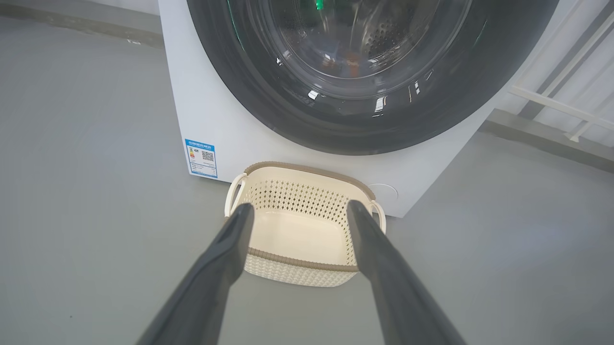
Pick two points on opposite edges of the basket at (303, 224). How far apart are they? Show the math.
Real span ≈ 22.9 cm
Opposite edges: (292, 283), (315, 168)
Span in pixels = √((315 − 292)² + (283 − 168)²) = 117 px
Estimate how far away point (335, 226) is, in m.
0.570
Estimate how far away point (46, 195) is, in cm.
45.8
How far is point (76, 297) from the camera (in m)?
0.359
